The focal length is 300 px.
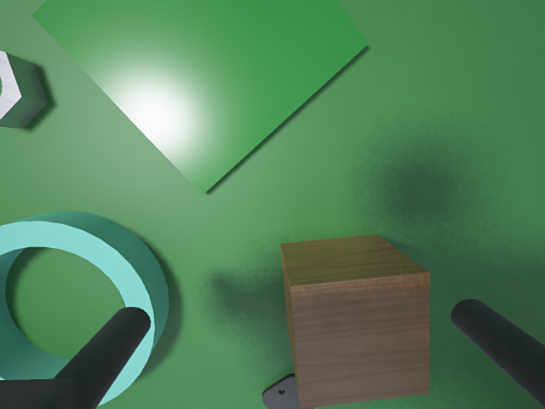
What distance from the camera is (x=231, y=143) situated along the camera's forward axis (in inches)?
5.92

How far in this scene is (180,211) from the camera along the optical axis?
16.2cm

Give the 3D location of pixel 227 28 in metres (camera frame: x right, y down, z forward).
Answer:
(-0.021, -0.082, 0.141)

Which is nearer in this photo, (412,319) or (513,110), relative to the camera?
(412,319)

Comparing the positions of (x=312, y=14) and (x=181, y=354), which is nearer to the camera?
(x=312, y=14)

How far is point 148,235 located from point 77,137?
0.198ft

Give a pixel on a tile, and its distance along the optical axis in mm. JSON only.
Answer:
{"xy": [205, 67], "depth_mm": 144}

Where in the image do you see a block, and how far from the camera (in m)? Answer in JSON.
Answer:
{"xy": [356, 320], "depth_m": 0.118}

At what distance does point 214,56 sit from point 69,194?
0.102 meters

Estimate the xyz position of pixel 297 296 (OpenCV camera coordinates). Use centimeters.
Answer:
(1.0, 3.5, 11.5)

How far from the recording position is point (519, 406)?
0.194 m

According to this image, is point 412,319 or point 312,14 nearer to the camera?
point 412,319

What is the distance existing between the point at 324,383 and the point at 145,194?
0.402ft

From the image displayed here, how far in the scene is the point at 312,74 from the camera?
5.76 inches

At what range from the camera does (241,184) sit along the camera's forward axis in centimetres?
16.1

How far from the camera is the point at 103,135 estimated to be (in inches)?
6.03

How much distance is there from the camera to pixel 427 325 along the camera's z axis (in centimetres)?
12.0

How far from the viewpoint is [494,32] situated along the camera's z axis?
0.504 feet
